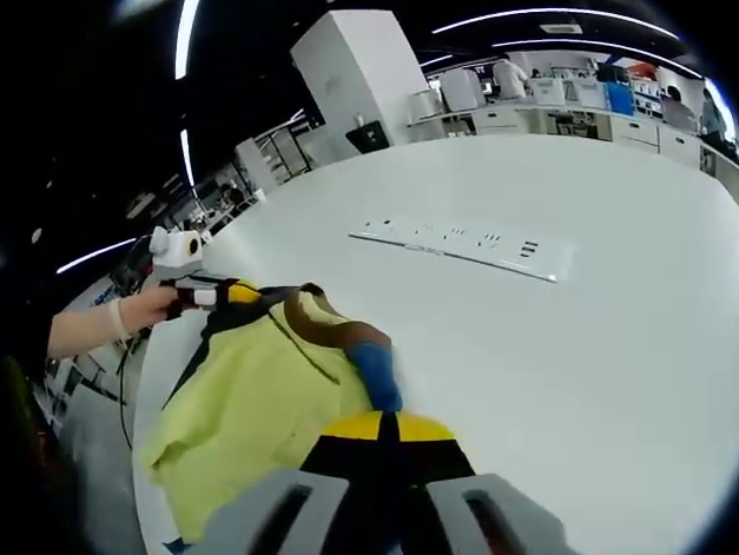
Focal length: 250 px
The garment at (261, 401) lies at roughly 17.6 cm from the camera.
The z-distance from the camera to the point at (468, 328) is 16.4 cm.
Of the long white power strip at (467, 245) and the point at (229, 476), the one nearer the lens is the point at (229, 476).
